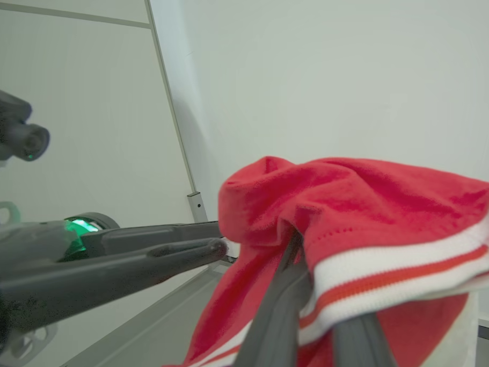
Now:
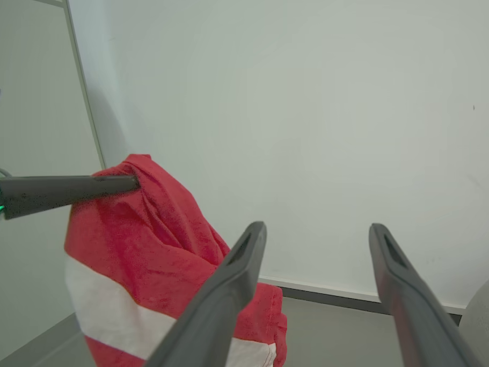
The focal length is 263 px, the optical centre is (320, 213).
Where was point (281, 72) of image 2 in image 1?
[348, 69]
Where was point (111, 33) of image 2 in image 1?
[191, 45]
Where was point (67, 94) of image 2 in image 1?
[156, 107]
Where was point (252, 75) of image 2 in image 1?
[318, 75]
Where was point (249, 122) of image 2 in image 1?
[315, 123]
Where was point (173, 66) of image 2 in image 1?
[244, 73]
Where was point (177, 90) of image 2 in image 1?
[248, 95]
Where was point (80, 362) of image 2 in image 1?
[170, 341]
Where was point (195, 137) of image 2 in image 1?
[265, 140]
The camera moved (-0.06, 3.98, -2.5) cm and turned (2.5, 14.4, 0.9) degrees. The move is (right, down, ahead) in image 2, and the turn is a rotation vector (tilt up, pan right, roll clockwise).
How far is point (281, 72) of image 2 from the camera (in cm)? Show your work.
Same point in image 1: (348, 69)
Lens distortion: small
Without the rotation = (348, 69) rotated by (-2.5, -14.4, -0.9) degrees = (279, 83)
Parallax in y = 83 - 72 = 11 px
Pixels from centre = 83 - 213 = -130 px
Depth = (focal length × move down - pixels from centre × move ahead) / parallax = (263 × 3.98 - (-130) × (-2.5)) / 11 = (1046.74 - 325) / 11 = 721.74 / 11 = 65.6 cm
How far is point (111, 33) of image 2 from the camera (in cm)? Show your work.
Same point in image 1: (191, 45)
Lens distortion: too large to triangulate
Depth ≈ 75.2 cm
